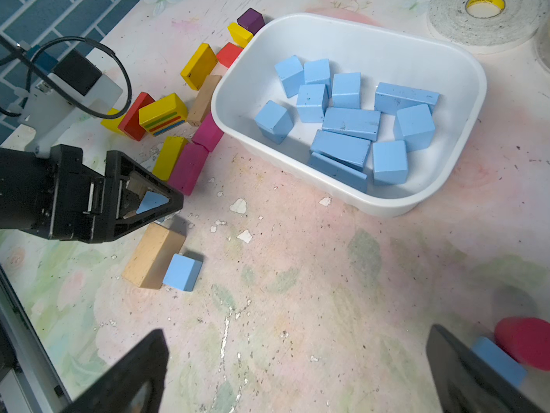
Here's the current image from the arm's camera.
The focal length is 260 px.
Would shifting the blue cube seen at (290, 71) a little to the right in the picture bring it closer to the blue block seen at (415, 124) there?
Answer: yes
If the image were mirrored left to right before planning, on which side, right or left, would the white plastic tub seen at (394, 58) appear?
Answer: left
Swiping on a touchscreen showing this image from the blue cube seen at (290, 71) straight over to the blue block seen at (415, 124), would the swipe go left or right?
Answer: right
